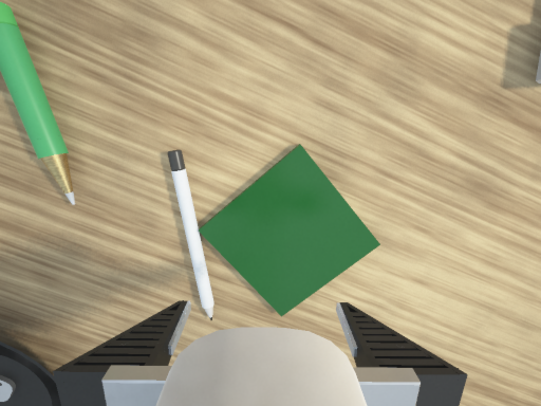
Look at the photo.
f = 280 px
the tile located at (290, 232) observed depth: 20.8 cm
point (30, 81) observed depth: 17.4 cm
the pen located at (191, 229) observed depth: 20.4 cm
